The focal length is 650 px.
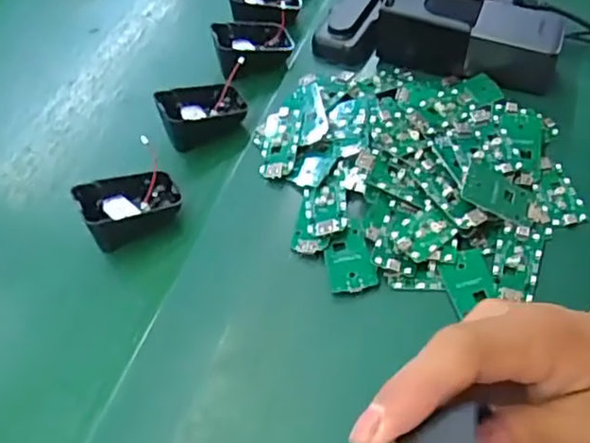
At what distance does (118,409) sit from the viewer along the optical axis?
405 mm

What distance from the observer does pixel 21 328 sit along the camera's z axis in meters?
0.914

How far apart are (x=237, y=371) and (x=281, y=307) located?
1.95 inches

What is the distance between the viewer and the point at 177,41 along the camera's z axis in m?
0.640

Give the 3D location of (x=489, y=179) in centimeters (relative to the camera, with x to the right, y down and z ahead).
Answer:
(14.2, -3.0, 45.5)

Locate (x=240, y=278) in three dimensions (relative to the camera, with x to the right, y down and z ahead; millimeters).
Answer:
(-35, 38, 448)

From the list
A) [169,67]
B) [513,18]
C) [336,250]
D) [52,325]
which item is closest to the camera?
[336,250]

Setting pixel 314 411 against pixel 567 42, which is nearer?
pixel 314 411

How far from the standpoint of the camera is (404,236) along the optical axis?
17.49 inches

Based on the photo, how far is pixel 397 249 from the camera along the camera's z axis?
44.2cm

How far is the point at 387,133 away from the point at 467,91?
9.4 cm

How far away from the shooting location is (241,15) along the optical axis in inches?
23.90

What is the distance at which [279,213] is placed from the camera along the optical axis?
48.3cm

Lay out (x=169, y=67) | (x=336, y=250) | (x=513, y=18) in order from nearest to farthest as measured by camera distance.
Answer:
1. (x=336, y=250)
2. (x=513, y=18)
3. (x=169, y=67)

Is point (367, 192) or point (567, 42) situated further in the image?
point (567, 42)

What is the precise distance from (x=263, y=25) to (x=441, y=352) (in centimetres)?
46.7

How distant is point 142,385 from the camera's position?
1.347 feet

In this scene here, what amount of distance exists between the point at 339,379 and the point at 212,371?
7.8cm

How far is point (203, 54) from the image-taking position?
2.065ft

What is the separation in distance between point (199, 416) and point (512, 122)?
1.041 feet

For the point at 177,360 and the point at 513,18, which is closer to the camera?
the point at 177,360

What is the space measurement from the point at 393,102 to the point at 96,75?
290 millimetres

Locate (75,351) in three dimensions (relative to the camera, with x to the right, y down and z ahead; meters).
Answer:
(-0.294, 0.177, 0.945)
